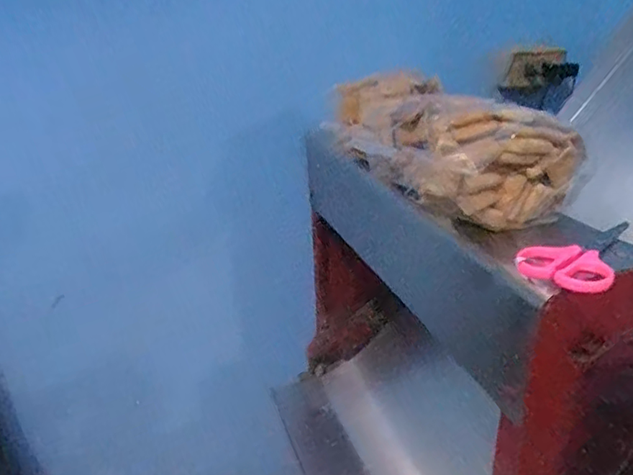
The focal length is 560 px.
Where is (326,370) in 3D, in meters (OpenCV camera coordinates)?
(0.018, 0.247, 1.033)

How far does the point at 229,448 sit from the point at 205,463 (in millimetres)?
76

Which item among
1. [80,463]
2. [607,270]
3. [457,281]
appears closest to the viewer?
[607,270]

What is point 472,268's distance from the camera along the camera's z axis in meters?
0.931

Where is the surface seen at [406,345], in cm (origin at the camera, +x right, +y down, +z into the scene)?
(16.4, 19.7, 101.0)

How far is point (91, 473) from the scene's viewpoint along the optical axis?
1.348 m

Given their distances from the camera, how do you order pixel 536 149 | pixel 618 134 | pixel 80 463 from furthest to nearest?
pixel 80 463 > pixel 618 134 > pixel 536 149

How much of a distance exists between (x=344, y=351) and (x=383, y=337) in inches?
2.98

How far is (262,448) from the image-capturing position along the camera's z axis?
4.326 feet

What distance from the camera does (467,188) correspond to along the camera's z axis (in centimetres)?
44.2

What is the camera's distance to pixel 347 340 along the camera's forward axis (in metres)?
1.012

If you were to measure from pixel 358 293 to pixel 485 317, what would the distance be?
224 mm

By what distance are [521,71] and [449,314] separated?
47.8cm

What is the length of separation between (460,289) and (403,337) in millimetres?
137

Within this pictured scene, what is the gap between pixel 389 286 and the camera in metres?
0.976

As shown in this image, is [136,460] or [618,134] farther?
[136,460]

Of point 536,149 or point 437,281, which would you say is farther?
point 437,281

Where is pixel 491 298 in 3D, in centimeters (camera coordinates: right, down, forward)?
(30.1, 10.4, 95.3)

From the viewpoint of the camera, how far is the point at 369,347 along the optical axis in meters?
1.017

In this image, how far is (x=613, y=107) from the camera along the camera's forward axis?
81.6cm

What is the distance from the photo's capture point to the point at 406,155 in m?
0.540

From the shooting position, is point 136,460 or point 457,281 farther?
point 136,460

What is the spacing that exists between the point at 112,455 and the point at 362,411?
0.663 metres
